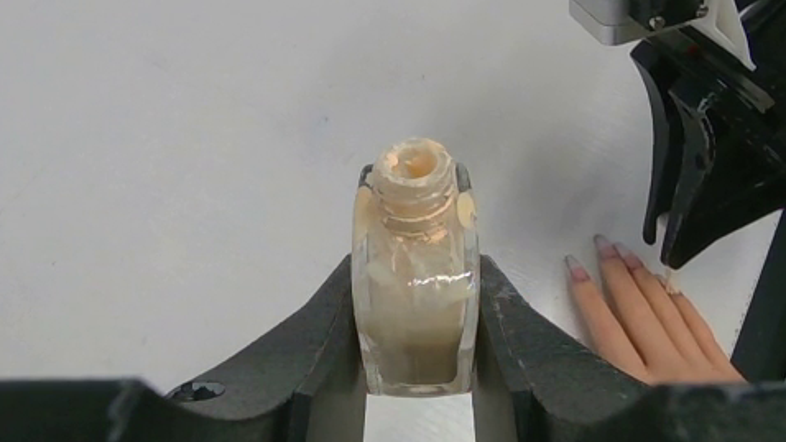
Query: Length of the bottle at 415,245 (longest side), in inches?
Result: around 1.9 inches
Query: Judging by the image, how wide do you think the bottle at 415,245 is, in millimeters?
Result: around 22 millimeters
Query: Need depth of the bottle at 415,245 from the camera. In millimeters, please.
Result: around 111 millimeters
